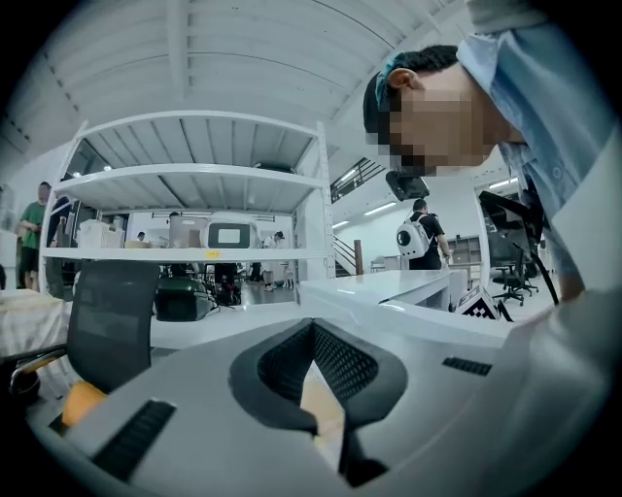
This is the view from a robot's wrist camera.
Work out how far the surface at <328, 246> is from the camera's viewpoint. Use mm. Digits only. 790
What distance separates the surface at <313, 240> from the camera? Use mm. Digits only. 1030
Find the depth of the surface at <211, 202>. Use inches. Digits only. 37.2
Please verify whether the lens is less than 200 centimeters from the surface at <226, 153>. yes
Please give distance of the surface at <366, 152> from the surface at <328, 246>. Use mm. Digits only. 2011
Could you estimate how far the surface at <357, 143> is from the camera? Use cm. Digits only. 175.7
